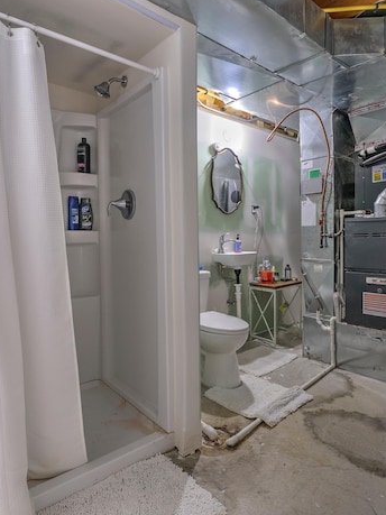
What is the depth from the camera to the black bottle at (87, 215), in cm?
221.9
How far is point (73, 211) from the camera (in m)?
2.19
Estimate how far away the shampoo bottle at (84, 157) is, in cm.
221.7
